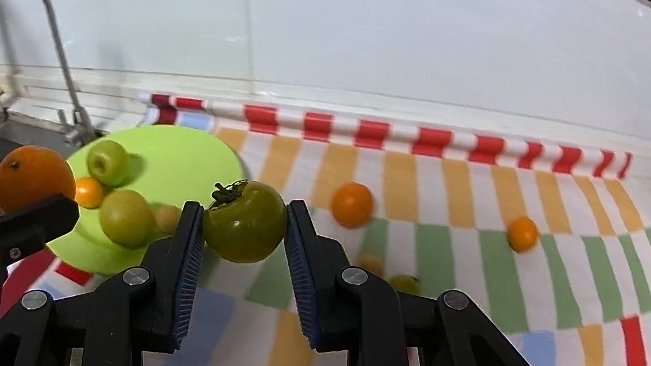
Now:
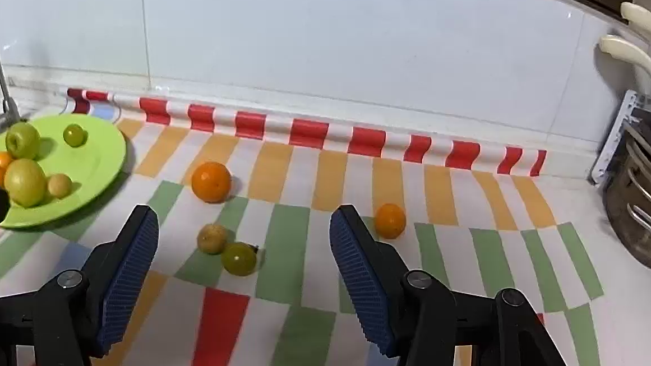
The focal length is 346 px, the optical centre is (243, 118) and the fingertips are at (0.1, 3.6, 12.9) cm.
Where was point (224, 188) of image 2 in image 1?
[368, 211]
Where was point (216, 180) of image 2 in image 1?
[361, 204]
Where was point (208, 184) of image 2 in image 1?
[354, 208]
